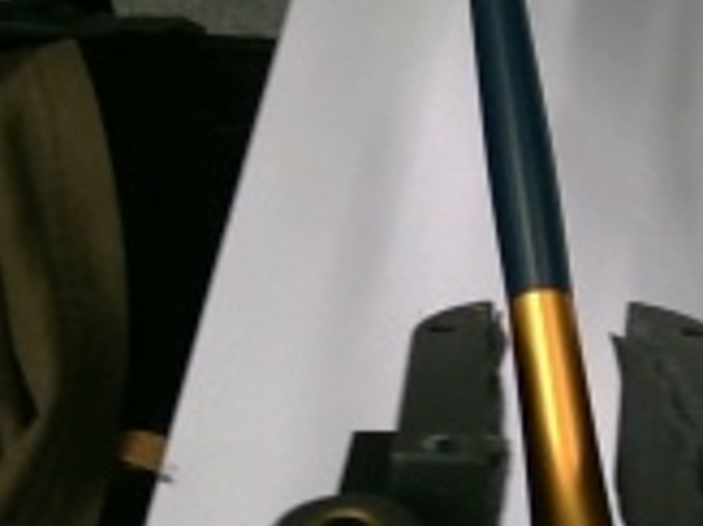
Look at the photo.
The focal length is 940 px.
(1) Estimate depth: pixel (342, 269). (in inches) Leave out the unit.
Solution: 7.8
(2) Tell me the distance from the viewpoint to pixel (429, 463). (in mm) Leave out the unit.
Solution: 75
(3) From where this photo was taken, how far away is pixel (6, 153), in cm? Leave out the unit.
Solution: 32.5
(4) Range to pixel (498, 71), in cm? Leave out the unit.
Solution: 12.0
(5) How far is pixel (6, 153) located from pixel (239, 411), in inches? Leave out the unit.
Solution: 6.9
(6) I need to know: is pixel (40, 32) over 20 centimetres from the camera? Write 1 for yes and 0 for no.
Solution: 1
